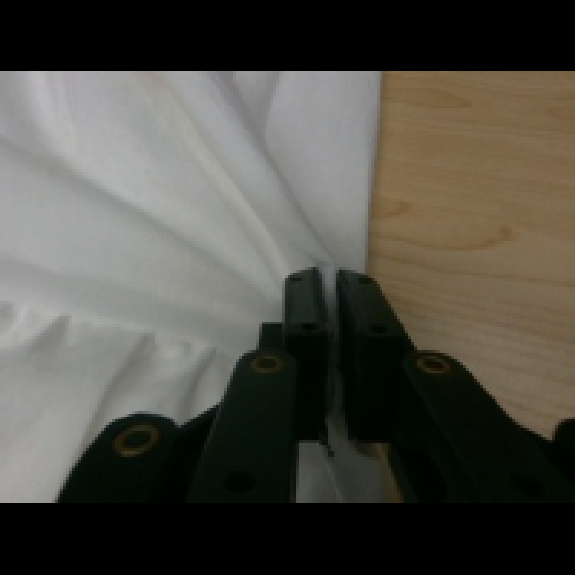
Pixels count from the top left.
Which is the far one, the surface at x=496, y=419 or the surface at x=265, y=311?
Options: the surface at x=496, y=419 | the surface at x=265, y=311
the surface at x=265, y=311

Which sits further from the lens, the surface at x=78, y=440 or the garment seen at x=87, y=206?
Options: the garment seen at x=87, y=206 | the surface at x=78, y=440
the garment seen at x=87, y=206

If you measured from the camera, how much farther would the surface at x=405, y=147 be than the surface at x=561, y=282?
0.033m

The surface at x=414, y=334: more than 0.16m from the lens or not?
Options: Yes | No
No

